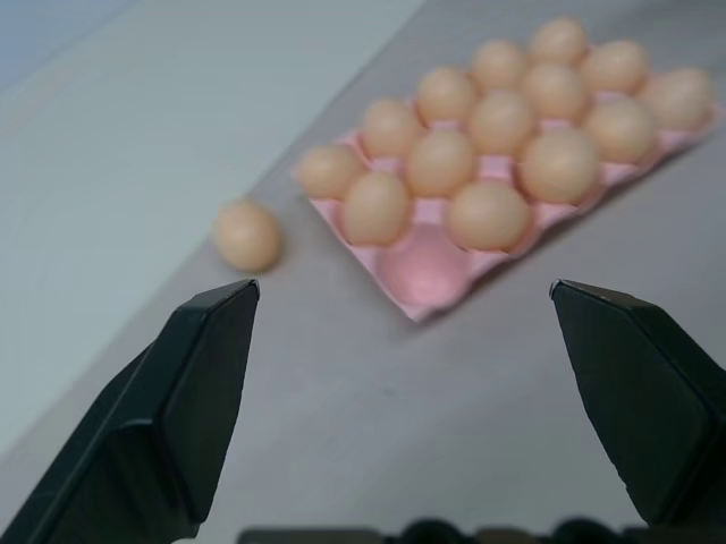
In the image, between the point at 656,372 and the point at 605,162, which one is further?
the point at 605,162

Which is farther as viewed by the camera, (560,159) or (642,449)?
(560,159)

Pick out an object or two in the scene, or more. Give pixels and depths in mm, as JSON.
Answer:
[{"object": "flat pink moulded egg carton", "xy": [422, 270], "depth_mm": 231}]

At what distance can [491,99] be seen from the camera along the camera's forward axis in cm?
25.4

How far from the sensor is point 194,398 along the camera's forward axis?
6.8cm

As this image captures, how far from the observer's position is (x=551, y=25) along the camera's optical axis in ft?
0.992

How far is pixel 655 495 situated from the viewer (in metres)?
0.069

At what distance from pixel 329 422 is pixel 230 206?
13.5 cm

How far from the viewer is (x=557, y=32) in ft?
0.978

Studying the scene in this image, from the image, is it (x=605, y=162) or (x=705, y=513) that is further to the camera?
(x=605, y=162)

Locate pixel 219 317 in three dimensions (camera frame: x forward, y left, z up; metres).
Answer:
(0.079, 0.025, -0.008)

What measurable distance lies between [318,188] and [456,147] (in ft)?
0.263

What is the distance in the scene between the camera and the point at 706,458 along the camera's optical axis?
0.199 ft

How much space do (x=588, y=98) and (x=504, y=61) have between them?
0.190 ft

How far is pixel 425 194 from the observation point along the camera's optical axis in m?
0.244

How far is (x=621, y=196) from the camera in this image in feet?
0.861

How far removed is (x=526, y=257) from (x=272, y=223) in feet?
0.482

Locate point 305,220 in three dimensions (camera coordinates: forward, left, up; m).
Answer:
(0.292, 0.037, 0.035)
